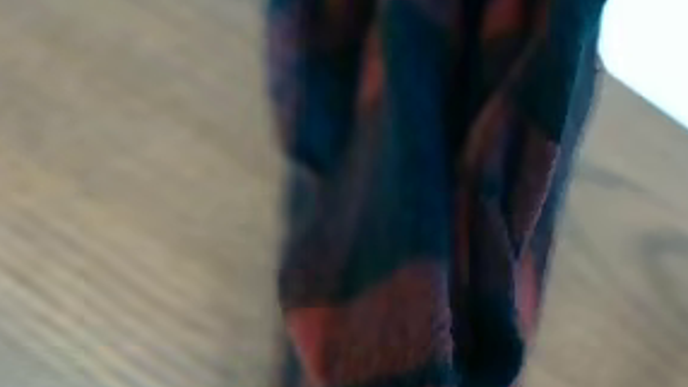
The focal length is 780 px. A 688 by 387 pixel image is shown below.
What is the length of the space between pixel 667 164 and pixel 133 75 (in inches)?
13.96

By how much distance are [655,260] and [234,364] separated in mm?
277

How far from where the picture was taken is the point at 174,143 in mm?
450

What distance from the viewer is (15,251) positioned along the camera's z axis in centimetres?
41.4

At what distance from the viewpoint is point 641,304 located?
0.490 metres

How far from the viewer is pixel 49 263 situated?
0.415 meters

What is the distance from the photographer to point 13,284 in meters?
0.408

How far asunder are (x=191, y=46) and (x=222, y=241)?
0.120 m

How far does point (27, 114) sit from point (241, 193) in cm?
12.3

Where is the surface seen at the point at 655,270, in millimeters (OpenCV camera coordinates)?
(204, 50, 499)

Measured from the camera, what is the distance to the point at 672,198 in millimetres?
519

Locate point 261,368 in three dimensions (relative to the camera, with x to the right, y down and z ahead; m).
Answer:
(-0.043, 0.093, 0.424)

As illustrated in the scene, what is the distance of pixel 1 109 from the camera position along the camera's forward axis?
43.3 centimetres

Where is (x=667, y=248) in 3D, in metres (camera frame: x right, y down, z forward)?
(0.215, 0.037, 0.506)

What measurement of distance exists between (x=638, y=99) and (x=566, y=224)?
11.6 cm

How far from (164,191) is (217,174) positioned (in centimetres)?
3.1

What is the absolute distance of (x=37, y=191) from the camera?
1.393ft

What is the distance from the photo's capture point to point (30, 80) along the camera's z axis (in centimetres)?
44.1
